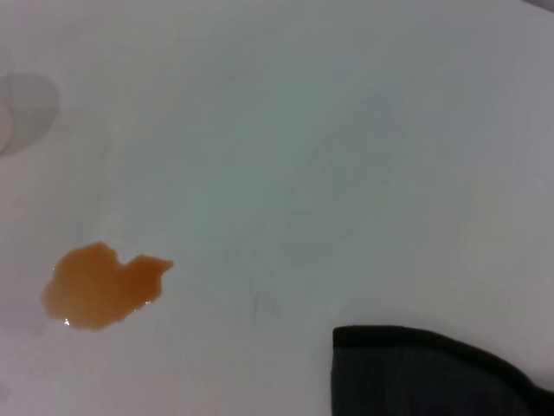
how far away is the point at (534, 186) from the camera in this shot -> 0.287 metres
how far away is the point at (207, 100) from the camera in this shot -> 0.352 metres
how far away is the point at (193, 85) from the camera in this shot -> 0.360 metres
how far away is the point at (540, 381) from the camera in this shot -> 0.238 metres
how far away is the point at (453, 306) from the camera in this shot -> 0.260 metres
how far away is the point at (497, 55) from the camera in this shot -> 0.336 metres
